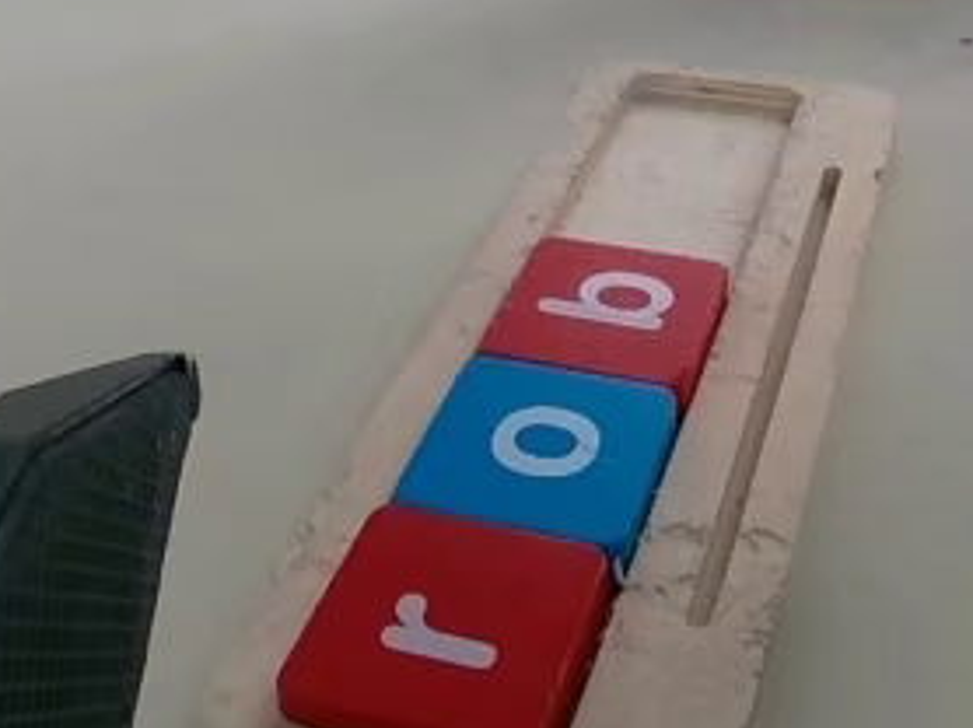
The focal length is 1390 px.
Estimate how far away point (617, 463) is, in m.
0.170
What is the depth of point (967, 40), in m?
0.294
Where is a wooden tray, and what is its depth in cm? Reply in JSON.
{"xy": [750, 176], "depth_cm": 24.2}
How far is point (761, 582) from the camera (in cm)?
15.9
